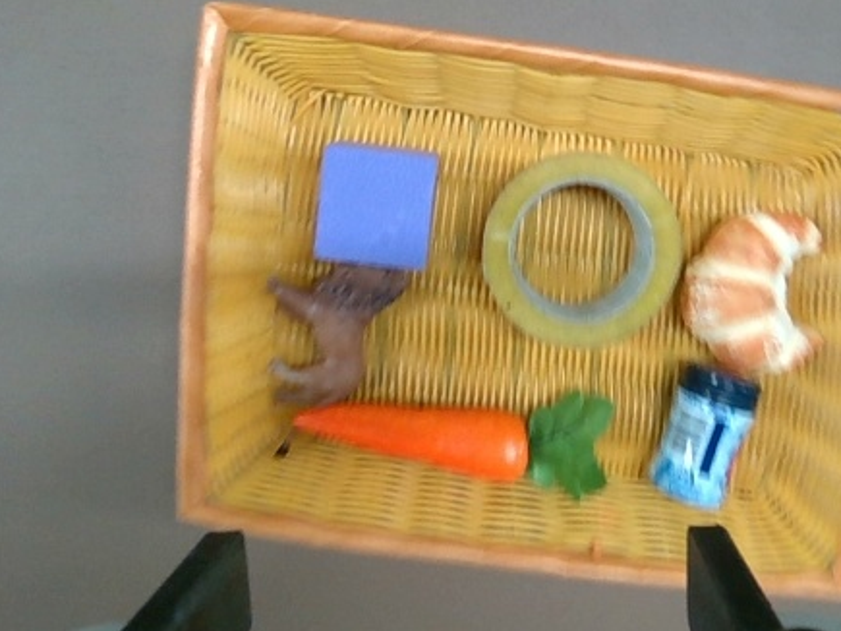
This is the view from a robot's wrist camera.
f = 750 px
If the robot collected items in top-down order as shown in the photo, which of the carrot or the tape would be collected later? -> the carrot
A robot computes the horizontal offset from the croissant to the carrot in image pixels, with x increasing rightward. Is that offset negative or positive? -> negative
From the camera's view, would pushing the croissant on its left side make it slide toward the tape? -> no
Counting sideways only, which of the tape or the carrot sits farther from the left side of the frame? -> the tape
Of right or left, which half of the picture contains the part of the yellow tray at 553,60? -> right
